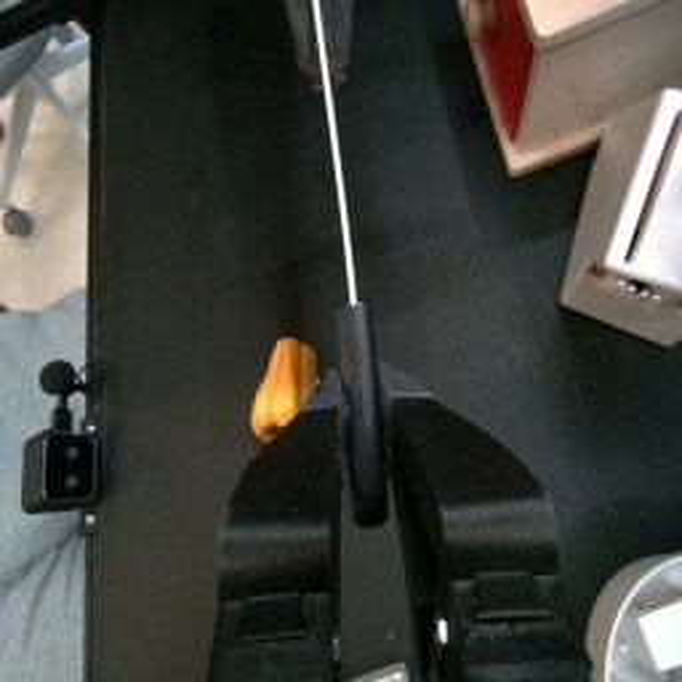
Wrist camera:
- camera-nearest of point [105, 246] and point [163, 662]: Point [163, 662]
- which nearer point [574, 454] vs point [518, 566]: Point [518, 566]
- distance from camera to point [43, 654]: 17 inches
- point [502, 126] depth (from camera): 13 inches
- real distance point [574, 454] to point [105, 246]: 18 inches
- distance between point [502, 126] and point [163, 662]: 16 inches
